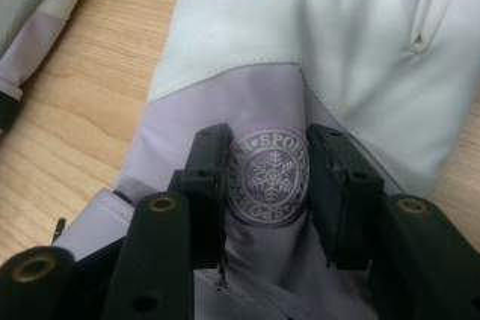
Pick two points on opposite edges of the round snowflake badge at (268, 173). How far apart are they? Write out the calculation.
Actual size ≈ 2.6 cm
Edge pixels: (268, 130), (268, 225)
Size in the image = 225 − 130 = 95 px
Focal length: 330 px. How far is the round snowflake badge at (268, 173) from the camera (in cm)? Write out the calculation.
Distance from the camera = focal length × actual size / size in the image = 330 × 2.6 / 95 = 9.0 cm
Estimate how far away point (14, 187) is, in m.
0.15
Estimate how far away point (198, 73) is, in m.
0.10
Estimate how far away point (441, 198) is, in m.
0.10
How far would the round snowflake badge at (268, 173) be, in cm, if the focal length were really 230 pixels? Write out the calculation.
Distance from the camera = focal length × actual size / size in the image = 230 × 2.6 / 95 = 6.3 cm
